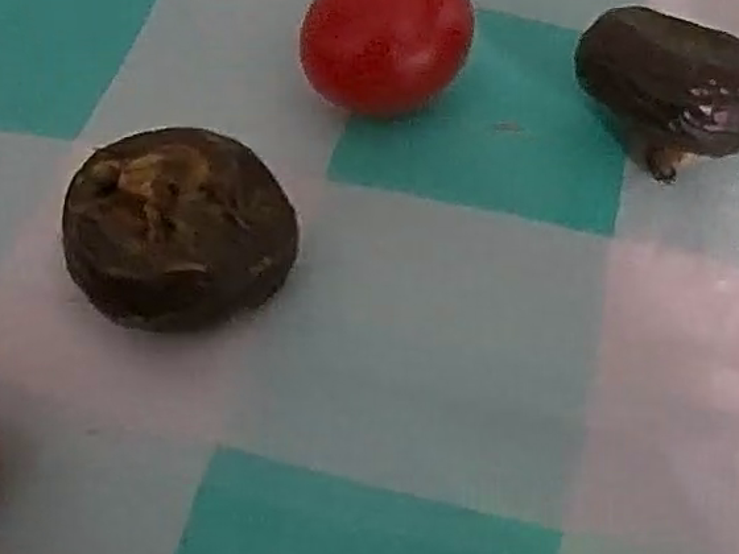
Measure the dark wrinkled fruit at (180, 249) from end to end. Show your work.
Actual size ~ 2.8 cm
Endpoints: (180, 128), (180, 333)
Size in the image = 333 - 128 = 205 px
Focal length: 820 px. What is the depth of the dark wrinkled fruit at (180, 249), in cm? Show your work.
Distance = focal length * actual size / size in the image = 820 * 2.8 / 205 = 11.2 cm
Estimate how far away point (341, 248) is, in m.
0.117
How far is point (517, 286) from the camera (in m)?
0.113
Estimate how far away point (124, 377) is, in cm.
11.0
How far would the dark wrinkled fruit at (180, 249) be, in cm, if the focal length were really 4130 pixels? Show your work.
Distance = focal length * actual size / size in the image = 4130 * 2.8 / 205 = 56.4 cm
